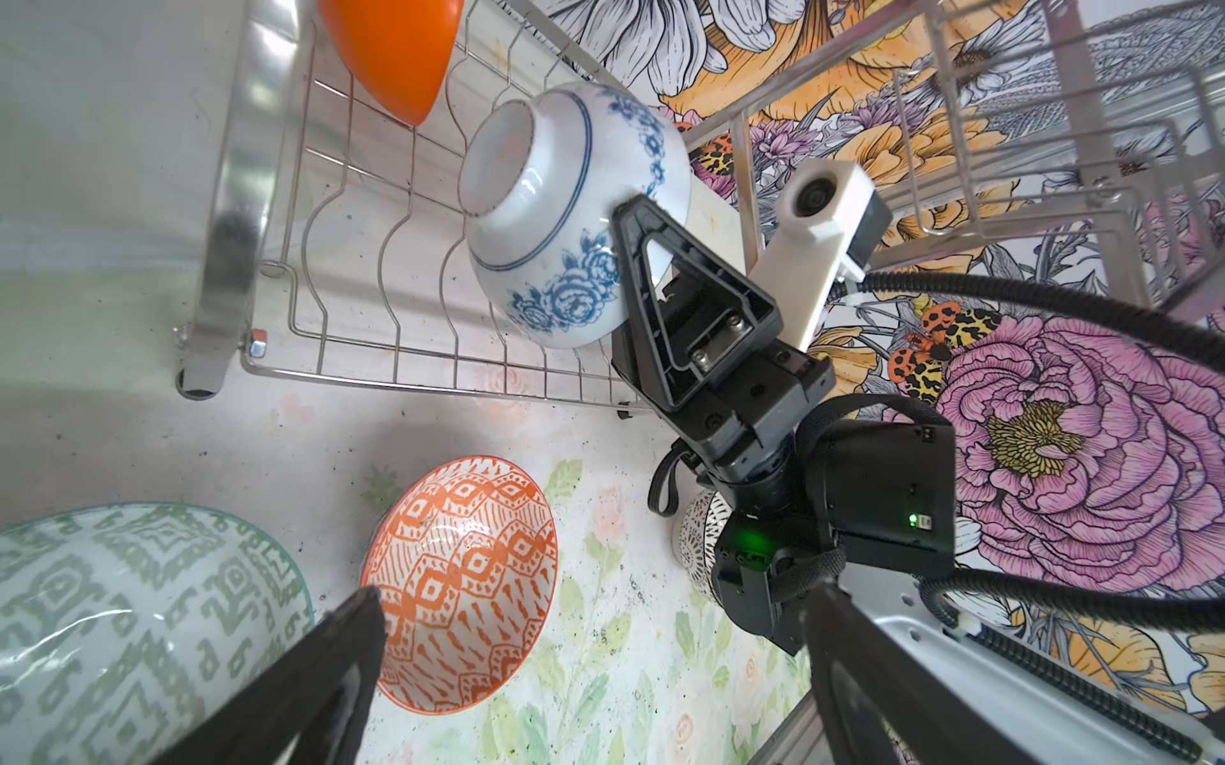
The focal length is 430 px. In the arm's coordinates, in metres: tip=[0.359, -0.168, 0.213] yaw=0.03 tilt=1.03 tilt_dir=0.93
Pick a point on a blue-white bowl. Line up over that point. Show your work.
Blue-white bowl: at (568, 152)
Spot straight below the gripper: (319, 548)
Offset right in the image: about 0.018 m
Offset up in the image: about 0.142 m
Image right, in the arm's axes = (cos(yaw), sin(yaw)) = (cos(0.03), sin(0.03)) = (1.000, 0.030)
Image up, in the arm's axes = (-sin(yaw), cos(yaw)) = (-0.030, 1.000)
Move = offset right * image right + offset up * image up = 0.018 * (1.000, 0.030) + 0.142 * (-0.030, 1.000) = (0.014, 0.143) m
New position = tip + move = (0.359, -0.168) + (0.014, 0.143) = (0.373, -0.025) m
Distance to move = sqrt(0.014^2 + 0.143^2) = 0.144 m
Already lined up (within 0.02 m)? 0.144 >= 0.02, so no
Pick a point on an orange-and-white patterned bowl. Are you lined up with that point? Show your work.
Orange-and-white patterned bowl: at (461, 561)
Spot straight below the gripper: (319, 548)
Offset right in the image: about 0.079 m
Offset up in the image: about -0.013 m
Image right, in the arm's axes = (cos(yaw), sin(yaw)) = (cos(0.03), sin(0.03)) = (1.000, 0.030)
Image up, in the arm's axes = (-sin(yaw), cos(yaw)) = (-0.030, 1.000)
Move = offset right * image right + offset up * image up = 0.079 * (1.000, 0.030) + (-0.013) * (-0.030, 1.000) = (0.079, -0.011) m
New position = tip + move = (0.359, -0.168) + (0.079, -0.011) = (0.438, -0.179) m
Distance to move = sqrt(0.079^2 + (-0.011)^2) = 0.080 m
Lined up (within 0.02 m)? 0.080 >= 0.02, so no
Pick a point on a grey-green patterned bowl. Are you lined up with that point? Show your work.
Grey-green patterned bowl: at (155, 601)
Spot straight below the gripper: (319, 548)
Offset right in the image: about -0.060 m
Offset up in the image: about -0.014 m
Image right, in the arm's axes = (cos(yaw), sin(yaw)) = (cos(0.03), sin(0.03)) = (1.000, 0.030)
Image up, in the arm's axes = (-sin(yaw), cos(yaw)) = (-0.030, 1.000)
Move = offset right * image right + offset up * image up = -0.060 * (1.000, 0.030) + (-0.014) * (-0.030, 1.000) = (-0.060, -0.016) m
New position = tip + move = (0.359, -0.168) + (-0.060, -0.016) = (0.299, -0.184) m
Distance to move = sqrt((-0.060)^2 + (-0.016)^2) = 0.062 m
Lined up (within 0.02 m)? 0.062 >= 0.02, so no
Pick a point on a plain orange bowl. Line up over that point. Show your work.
Plain orange bowl: at (393, 38)
Spot straight below the gripper: (319, 548)
Offset right in the image: about -0.030 m (as if seen from straight overhead; perspective puts the point's pixel right of the landing spot)
Offset up in the image: about 0.204 m
Image right, in the arm's axes = (cos(yaw), sin(yaw)) = (cos(0.03), sin(0.03)) = (1.000, 0.030)
Image up, in the arm's axes = (-sin(yaw), cos(yaw)) = (-0.030, 1.000)
Move = offset right * image right + offset up * image up = -0.030 * (1.000, 0.030) + 0.204 * (-0.030, 1.000) = (-0.036, 0.203) m
New position = tip + move = (0.359, -0.168) + (-0.036, 0.203) = (0.323, 0.035) m
Distance to move = sqrt((-0.036)^2 + 0.203^2) = 0.206 m
Already lined up (within 0.02 m)? 0.206 >= 0.02, so no
